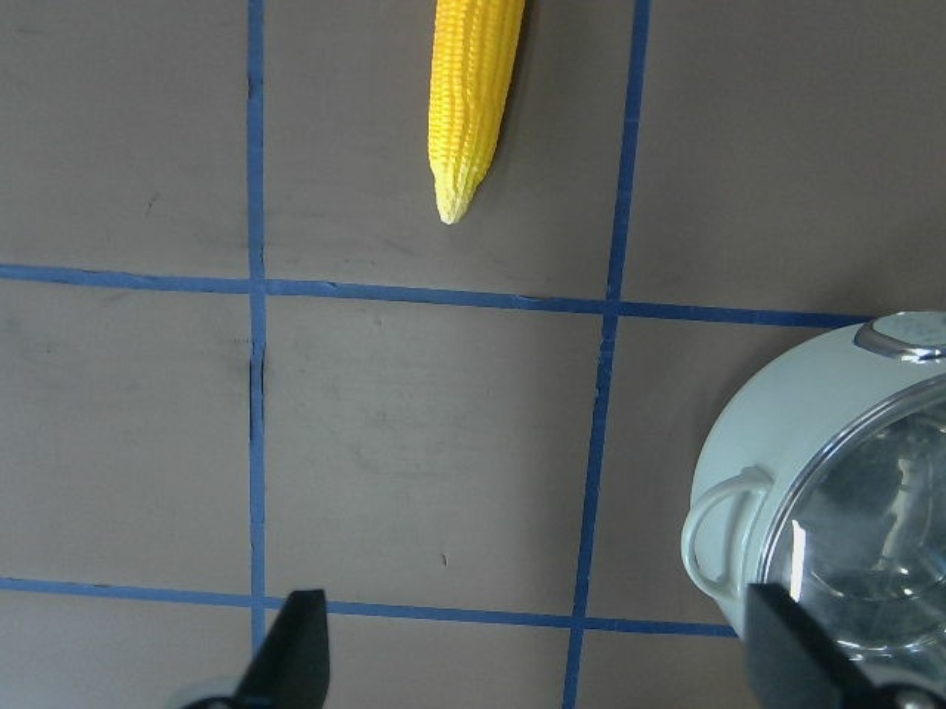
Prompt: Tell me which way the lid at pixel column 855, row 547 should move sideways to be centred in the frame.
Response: Left

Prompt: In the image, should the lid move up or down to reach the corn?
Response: Up

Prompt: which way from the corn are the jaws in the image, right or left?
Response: Right

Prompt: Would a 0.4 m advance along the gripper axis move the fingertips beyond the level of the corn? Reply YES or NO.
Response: YES

